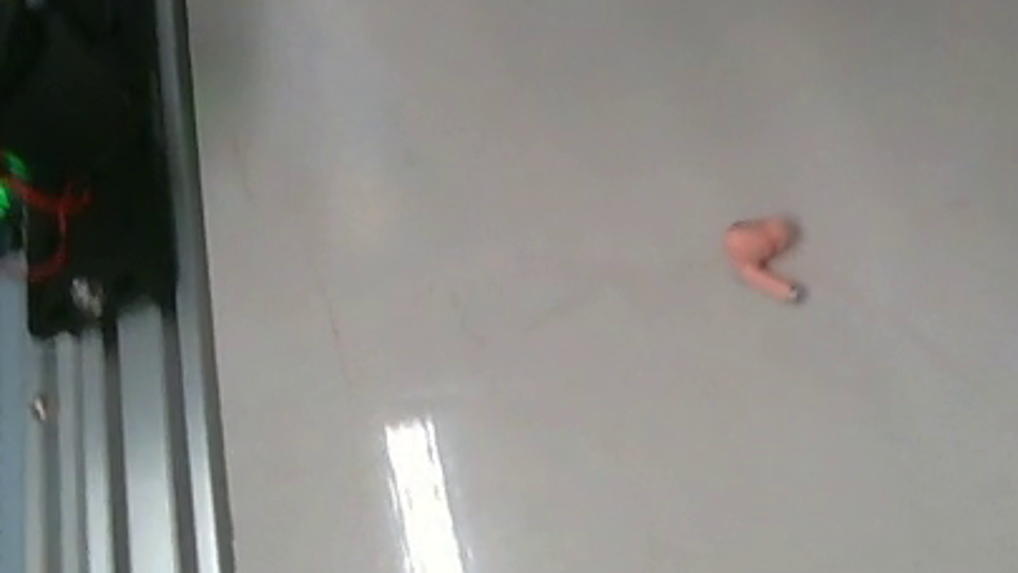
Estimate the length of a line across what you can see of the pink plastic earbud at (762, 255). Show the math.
Actual size ~ 2.4 cm
Edges: (759, 220), (766, 293)
Apparent size = sqrt((766 - 759)**2 + (293 - 220)**2) = 73 px
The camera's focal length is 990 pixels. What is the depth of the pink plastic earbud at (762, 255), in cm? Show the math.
Distance from the camera = focal length * actual size / apparent size = 990 * 2.4 / 73 = 32.5 cm
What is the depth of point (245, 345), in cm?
39.3
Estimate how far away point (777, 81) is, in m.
0.357
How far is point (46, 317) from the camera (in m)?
0.420
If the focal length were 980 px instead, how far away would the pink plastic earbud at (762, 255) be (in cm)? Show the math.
Distance from the camera = focal length * actual size / apparent size = 980 * 2.4 / 73 = 32.2 cm
